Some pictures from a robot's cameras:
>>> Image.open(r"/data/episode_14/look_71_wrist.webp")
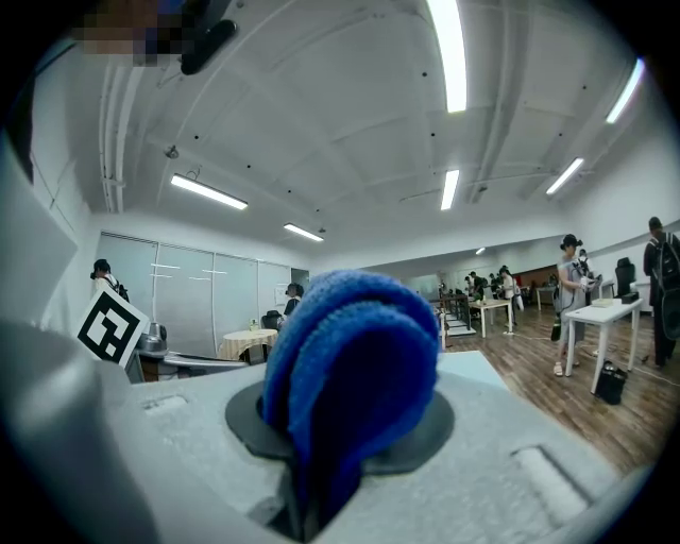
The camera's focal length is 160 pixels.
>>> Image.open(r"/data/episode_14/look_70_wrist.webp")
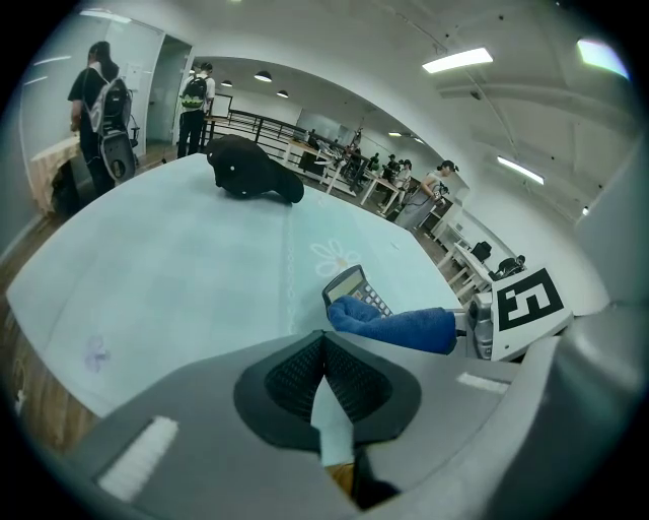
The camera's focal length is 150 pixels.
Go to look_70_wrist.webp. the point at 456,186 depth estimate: 3.8 m
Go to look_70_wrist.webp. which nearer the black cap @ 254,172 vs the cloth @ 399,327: the cloth
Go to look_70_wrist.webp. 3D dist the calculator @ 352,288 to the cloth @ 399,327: 0.1 m
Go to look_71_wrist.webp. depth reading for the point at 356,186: 3.3 m
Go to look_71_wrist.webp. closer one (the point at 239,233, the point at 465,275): the point at 239,233
